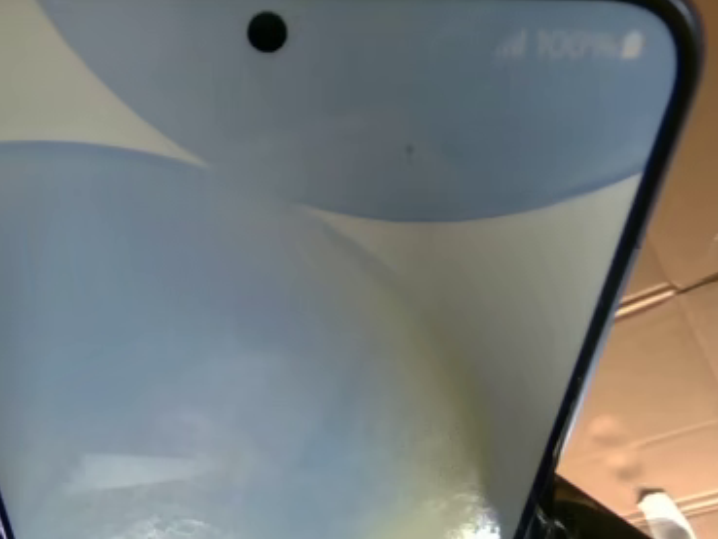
<question>Estimate how far from the lens pixel (133, 314) is.</question>
<answer>6.7 centimeters</answer>
<question>Depth to pixel (368, 538), please.</question>
<answer>8.8 centimeters</answer>
<question>What's the camera's distance to pixel (117, 345)?</question>
<answer>6.9 centimeters</answer>
<question>pixel (160, 250) further than 3 centimeters from cam</question>
<answer>yep</answer>
<question>Can you see whether pixel (693, 310) or pixel (487, 518) is farther from the camera?</question>
<answer>pixel (693, 310)</answer>
<question>Depth of pixel (571, 285) from the viewer?</question>
<answer>6.9 centimeters</answer>
